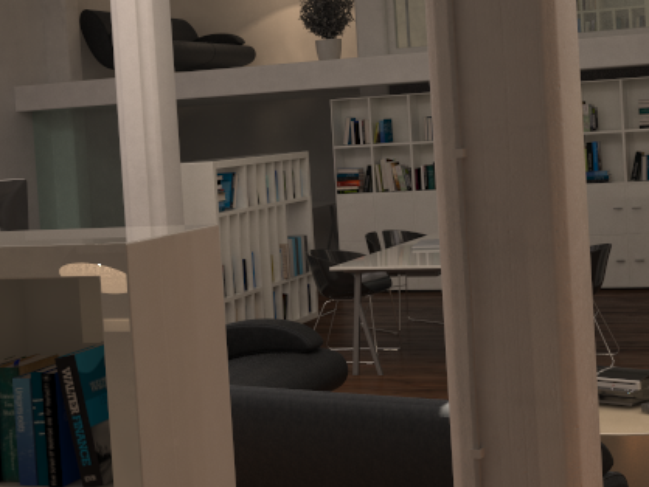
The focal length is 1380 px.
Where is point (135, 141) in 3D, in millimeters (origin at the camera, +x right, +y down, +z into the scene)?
(-1637, -883, 11863)

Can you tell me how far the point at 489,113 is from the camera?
4295 mm

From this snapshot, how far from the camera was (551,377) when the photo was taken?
14.1ft

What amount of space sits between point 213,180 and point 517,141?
8.51 metres

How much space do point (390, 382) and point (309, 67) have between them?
6509 millimetres

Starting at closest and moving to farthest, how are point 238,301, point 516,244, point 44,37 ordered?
point 516,244, point 238,301, point 44,37

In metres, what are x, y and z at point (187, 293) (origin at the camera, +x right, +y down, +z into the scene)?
(-0.38, 0.14, 3.75)

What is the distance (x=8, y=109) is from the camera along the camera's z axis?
18589 millimetres

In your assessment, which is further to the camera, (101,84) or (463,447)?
(101,84)

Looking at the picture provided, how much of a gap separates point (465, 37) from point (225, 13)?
1882 centimetres

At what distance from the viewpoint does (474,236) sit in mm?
4354

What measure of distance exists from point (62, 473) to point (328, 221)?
18875 mm

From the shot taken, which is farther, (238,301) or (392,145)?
(392,145)

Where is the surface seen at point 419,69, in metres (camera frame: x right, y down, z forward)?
(1.15, -2.11, 16.61)

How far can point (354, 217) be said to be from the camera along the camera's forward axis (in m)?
17.6

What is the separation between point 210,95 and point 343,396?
1263 cm

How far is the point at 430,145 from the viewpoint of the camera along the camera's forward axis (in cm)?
1747

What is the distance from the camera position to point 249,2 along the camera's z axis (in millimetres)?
22554

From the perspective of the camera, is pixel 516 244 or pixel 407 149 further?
pixel 407 149

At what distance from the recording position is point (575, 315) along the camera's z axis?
434 cm

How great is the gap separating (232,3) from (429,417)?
59.9ft

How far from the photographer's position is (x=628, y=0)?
16.7 metres

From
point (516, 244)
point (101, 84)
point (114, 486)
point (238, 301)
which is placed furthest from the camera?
point (101, 84)
